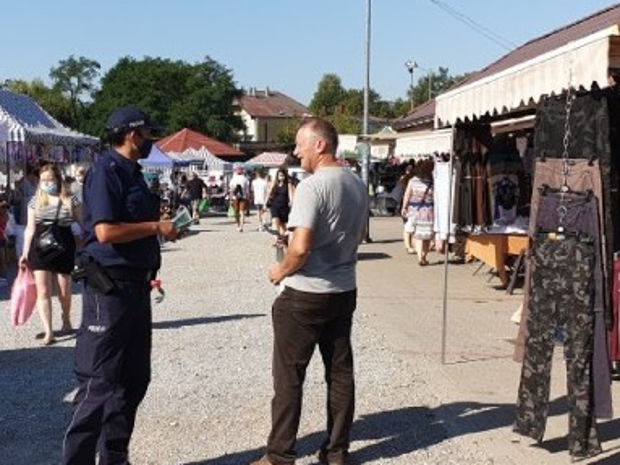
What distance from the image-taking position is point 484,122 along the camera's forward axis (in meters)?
11.2

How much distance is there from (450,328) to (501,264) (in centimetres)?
253

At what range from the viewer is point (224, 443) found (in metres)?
5.61

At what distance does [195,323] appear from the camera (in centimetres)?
1017

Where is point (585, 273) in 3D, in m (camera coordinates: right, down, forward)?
(1.51, 0.22, 5.26)

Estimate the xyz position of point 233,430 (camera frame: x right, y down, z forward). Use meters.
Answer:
(-0.49, 1.26, 5.89)

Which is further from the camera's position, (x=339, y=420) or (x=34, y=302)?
(x=34, y=302)

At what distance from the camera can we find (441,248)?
17.6 metres

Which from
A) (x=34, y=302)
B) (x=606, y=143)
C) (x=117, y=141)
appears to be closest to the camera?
(x=117, y=141)

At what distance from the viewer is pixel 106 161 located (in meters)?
4.39

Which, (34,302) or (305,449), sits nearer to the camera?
(305,449)

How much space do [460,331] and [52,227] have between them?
4.75 meters

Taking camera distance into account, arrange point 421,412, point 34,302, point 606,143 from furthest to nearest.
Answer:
point 34,302, point 421,412, point 606,143

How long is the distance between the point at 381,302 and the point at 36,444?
22.7ft

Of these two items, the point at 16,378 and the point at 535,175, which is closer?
the point at 535,175

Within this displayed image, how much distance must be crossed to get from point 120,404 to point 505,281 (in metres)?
9.10

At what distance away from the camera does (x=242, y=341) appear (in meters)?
9.08

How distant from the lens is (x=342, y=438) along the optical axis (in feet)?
16.8

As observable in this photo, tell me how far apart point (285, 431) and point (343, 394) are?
0.38 metres

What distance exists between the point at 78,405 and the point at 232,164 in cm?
3868

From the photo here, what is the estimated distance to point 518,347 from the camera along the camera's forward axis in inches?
223

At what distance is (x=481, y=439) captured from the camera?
18.8ft

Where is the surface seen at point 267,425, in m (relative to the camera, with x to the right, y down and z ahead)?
(-0.28, 1.25, 6.02)
